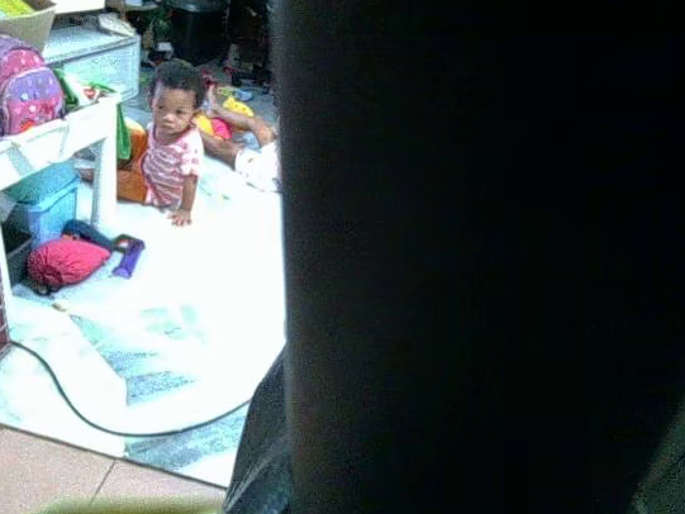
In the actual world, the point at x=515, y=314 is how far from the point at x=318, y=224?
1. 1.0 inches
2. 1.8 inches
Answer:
1.
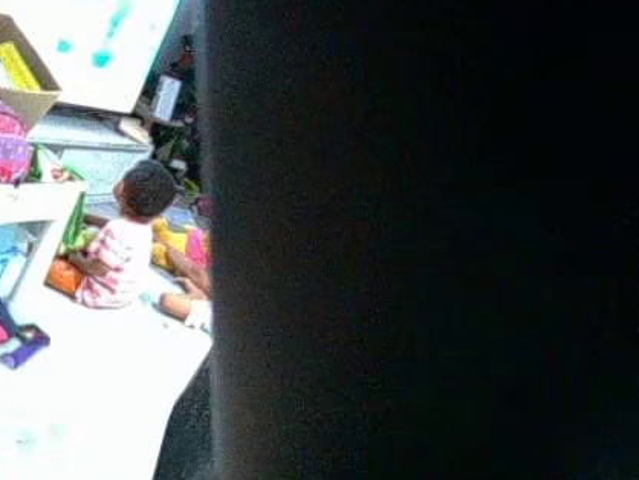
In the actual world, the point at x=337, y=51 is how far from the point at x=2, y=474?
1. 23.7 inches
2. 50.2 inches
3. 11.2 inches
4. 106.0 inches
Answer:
2.
